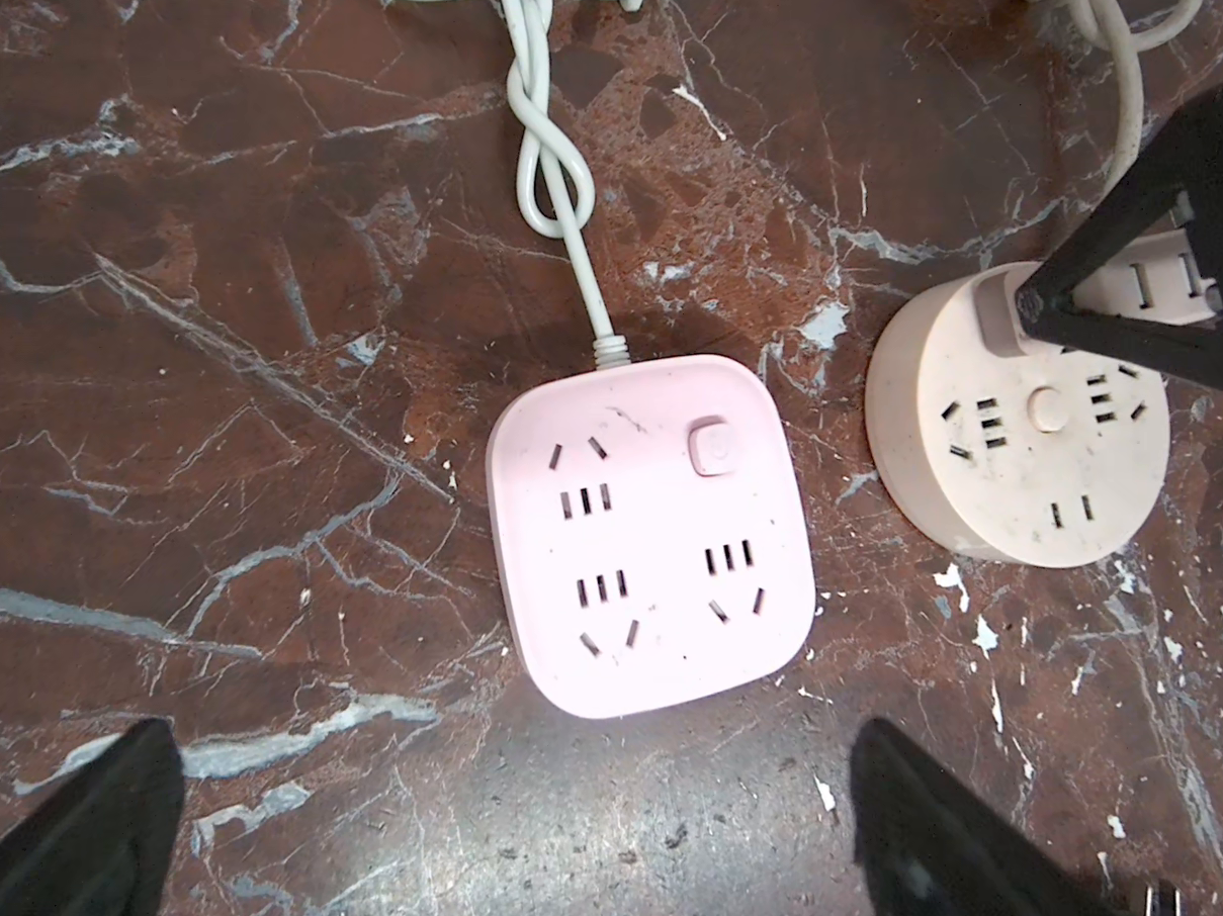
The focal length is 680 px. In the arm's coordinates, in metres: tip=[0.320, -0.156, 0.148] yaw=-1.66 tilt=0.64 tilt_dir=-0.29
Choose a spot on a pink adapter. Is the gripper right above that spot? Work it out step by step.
Pink adapter: at (648, 518)
Where the gripper would land: (452, 607)
Error right in the picture ≈ 0.060 m
Error up in the picture ≈ 0.028 m
Picture right, in the arm's axes = (cos(yaw), sin(yaw)) = (cos(-1.66), sin(-1.66)) = (-0.089, -0.996)
Picture up, in the arm's axes = (-sin(yaw), cos(yaw)) = (0.996, -0.089)
Move = error right × picture right + error up × picture up = 0.060 × (-0.089, -0.996) + 0.028 × (0.996, -0.089) = (0.023, -0.062) m
Target = tip + move = (0.320, -0.156) + (0.023, -0.062) = (0.343, -0.218) m
Distance to move = √(0.023² + (-0.062)²) = 0.066 m
Lined up (within 0.02 m)? 0.066 ≥ 0.02, so no
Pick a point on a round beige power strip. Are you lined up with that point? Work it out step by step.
Round beige power strip: at (1020, 434)
Where the gripper would land: (452, 607)
Error right in the picture ≈ 0.195 m
Error up in the picture ≈ 0.053 m
Picture right, in the arm's axes = (cos(yaw), sin(yaw)) = (cos(-1.66), sin(-1.66)) = (-0.089, -0.996)
Picture up, in the arm's axes = (-sin(yaw), cos(yaw)) = (0.996, -0.089)
Move = error right × picture right + error up × picture up = 0.195 × (-0.089, -0.996) + 0.053 × (0.996, -0.089) = (0.035, -0.199) m
Target = tip + move = (0.320, -0.156) + (0.035, -0.199) = (0.355, -0.355) m
Distance to move = √(0.035² + (-0.199)²) = 0.202 m
Lined up (within 0.02 m)? 0.202 ≥ 0.02, so no
